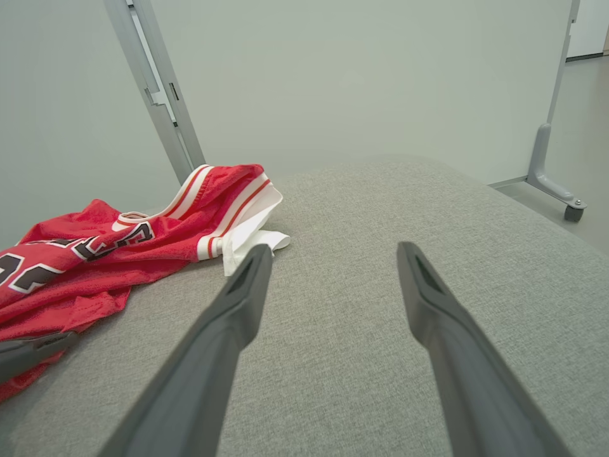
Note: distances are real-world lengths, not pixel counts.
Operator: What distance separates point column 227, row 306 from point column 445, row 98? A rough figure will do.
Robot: About 89 centimeters
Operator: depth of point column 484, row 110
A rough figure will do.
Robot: About 83 centimeters
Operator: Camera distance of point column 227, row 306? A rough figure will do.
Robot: About 8 centimeters
